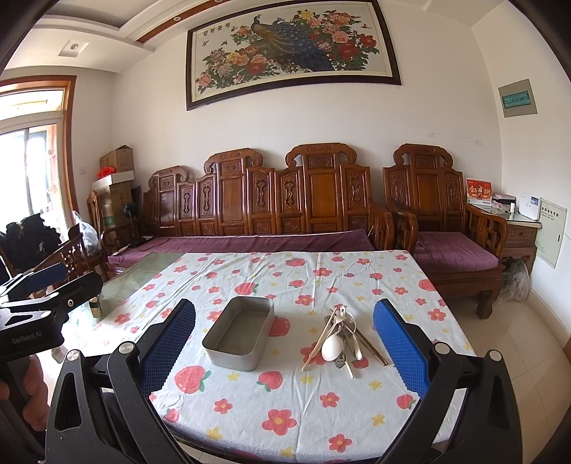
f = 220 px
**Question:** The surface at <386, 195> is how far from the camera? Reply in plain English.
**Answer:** Relative to the camera, the surface at <386, 195> sits at a depth of 4.7 feet.

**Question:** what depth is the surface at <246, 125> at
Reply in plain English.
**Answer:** From the lens, the surface at <246, 125> is about 5.1 feet away.

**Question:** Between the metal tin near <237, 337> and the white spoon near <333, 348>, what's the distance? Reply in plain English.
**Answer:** The vector from the metal tin near <237, 337> to the white spoon near <333, 348> has a length of 0.8 feet.

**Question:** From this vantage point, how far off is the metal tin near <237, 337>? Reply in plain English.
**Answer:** The camera depth at the metal tin near <237, 337> is 1.6 feet.

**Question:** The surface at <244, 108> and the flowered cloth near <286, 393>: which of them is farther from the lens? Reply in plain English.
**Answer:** Of the pair the surface at <244, 108> and the flowered cloth near <286, 393>, the one farther out is the surface at <244, 108>.

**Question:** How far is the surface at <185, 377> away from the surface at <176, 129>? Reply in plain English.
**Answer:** The Euclidean distance from the surface at <185, 377> to the surface at <176, 129> measures 6.6 feet.

